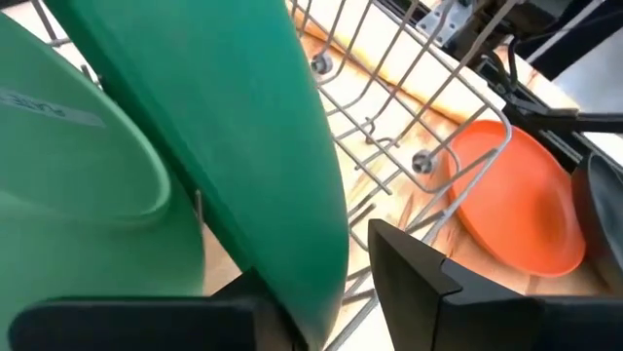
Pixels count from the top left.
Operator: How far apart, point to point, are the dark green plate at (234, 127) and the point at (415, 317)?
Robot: 0.058 m
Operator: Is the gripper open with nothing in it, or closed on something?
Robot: Closed on something
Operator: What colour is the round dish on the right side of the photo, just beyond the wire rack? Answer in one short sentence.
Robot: The round dish is orange.
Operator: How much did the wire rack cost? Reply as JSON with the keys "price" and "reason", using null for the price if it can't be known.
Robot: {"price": null, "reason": "The photo can't show what the wire rack cost."}
